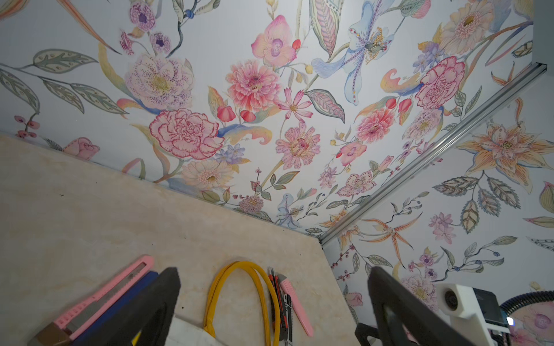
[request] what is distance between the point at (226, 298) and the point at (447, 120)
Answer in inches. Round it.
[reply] 35
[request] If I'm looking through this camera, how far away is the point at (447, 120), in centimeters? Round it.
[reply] 69
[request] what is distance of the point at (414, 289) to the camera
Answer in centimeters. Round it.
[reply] 67
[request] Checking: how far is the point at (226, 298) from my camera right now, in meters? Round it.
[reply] 0.43
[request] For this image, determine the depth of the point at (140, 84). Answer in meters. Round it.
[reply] 0.38
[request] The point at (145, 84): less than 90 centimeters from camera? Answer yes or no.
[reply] Yes
